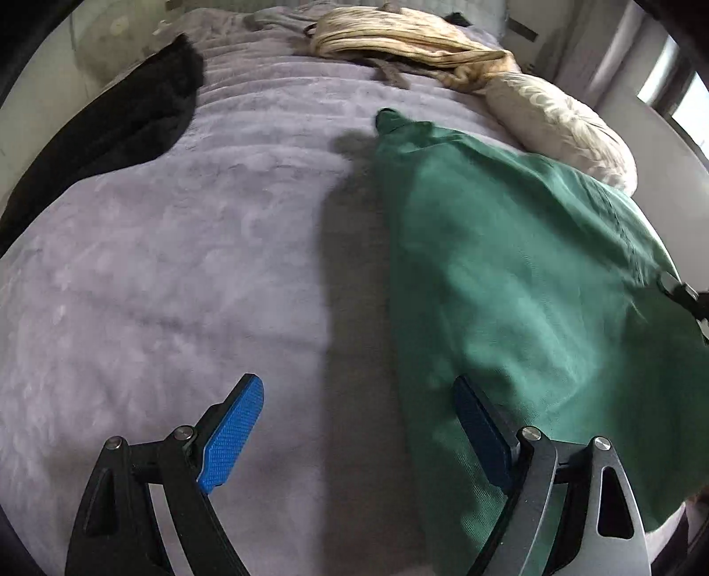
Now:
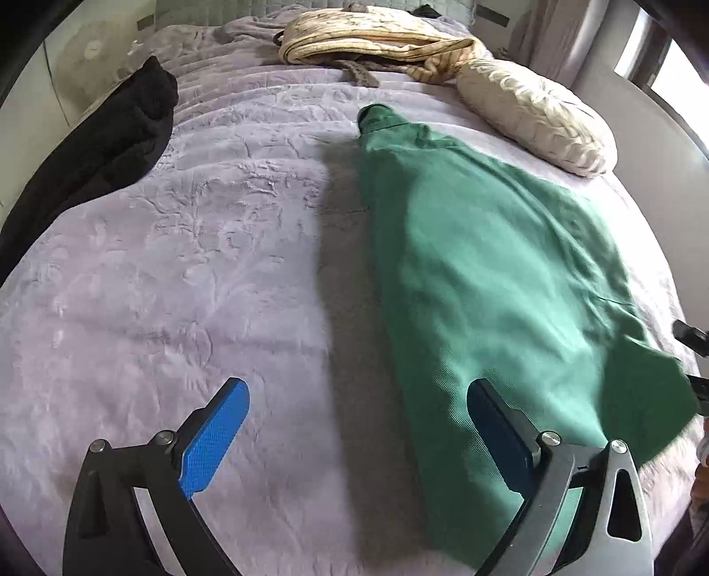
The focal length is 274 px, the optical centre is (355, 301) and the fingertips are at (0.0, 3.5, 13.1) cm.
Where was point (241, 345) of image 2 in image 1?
[256, 338]
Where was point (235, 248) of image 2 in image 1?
[258, 236]
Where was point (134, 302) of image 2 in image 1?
[145, 284]
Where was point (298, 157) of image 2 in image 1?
[328, 150]
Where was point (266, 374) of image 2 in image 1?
[275, 368]
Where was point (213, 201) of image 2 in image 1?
[238, 186]
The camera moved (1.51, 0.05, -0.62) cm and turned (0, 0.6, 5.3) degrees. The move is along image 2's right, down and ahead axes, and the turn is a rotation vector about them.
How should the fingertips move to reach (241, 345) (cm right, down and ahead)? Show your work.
Same point in image 1: (256, 338)
Lens distortion: too large to triangulate
Depth by eye ≈ 16.0 cm
Right of the camera ≈ -7.2 cm
Down from the camera ≈ 2.8 cm
From the fingertips = (right, down, depth) − fingertips = (-7.2, 2.8, 16.0) − (0.0, 3.5, 13.1) = (-7.2, -0.7, 2.9) cm
Between the fingers? no
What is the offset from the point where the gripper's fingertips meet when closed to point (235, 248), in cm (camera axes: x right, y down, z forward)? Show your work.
Same point in image 1: (258, 236)
Lens distortion: too large to triangulate
Depth by eye ≈ 19.1 cm
Right of the camera ≈ -9.1 cm
Down from the camera ≈ -4.1 cm
From the fingertips = (right, down, depth) − fingertips = (-9.1, -4.1, 19.1) − (0.0, 3.5, 13.1) = (-9.1, -7.6, 6.0) cm
Between the fingers? no
